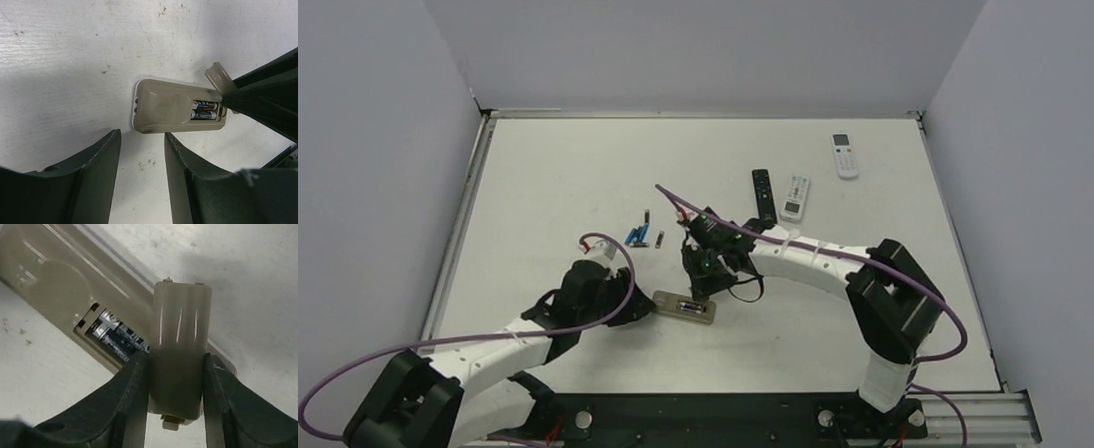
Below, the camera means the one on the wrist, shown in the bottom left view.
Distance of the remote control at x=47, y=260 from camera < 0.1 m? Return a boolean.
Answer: false
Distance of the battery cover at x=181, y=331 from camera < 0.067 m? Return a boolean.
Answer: false
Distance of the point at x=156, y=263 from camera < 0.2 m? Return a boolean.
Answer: true
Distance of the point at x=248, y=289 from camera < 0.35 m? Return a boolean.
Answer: true
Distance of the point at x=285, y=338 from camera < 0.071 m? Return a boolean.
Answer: false
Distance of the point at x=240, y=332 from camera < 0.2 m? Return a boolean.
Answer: true
